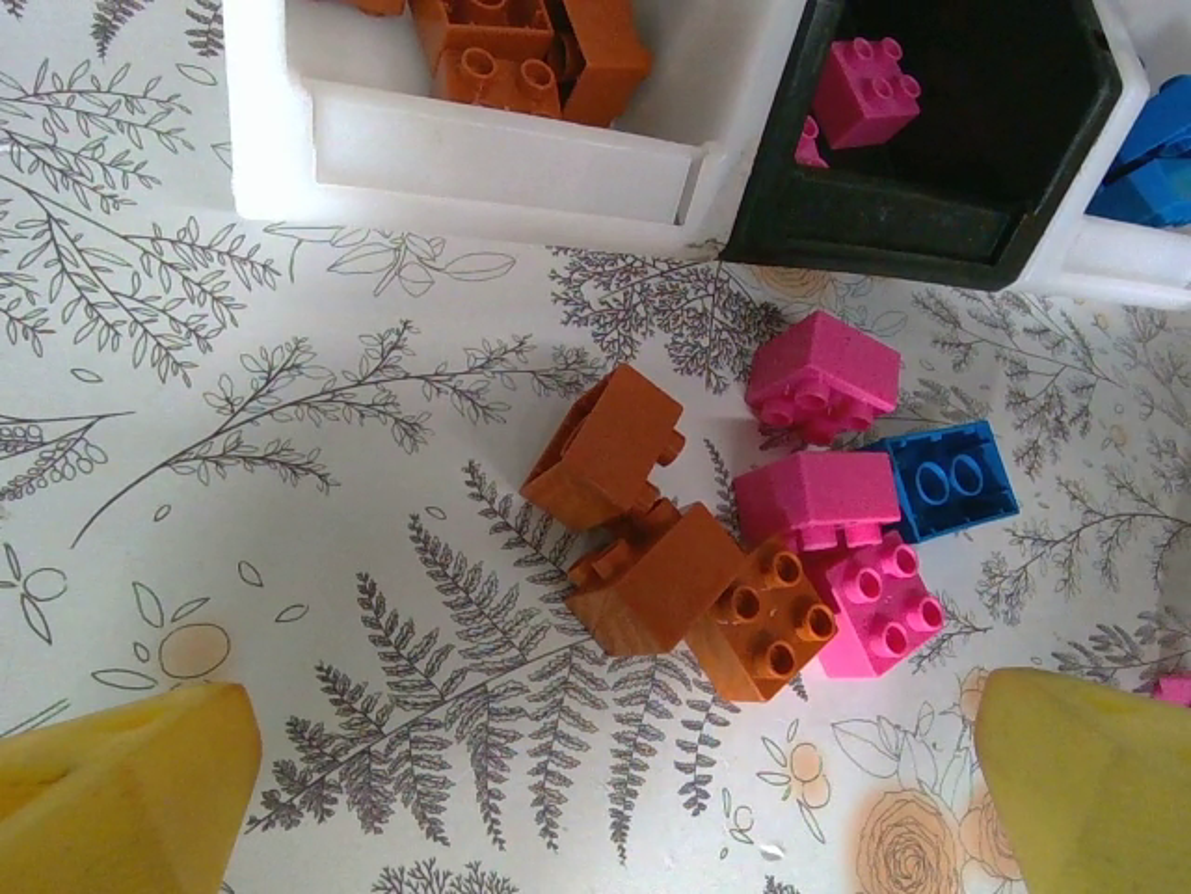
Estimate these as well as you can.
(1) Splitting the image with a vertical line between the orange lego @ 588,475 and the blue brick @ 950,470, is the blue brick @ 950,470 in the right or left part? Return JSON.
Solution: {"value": "right"}
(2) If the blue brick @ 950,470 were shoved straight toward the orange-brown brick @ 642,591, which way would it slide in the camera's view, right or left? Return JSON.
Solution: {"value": "left"}
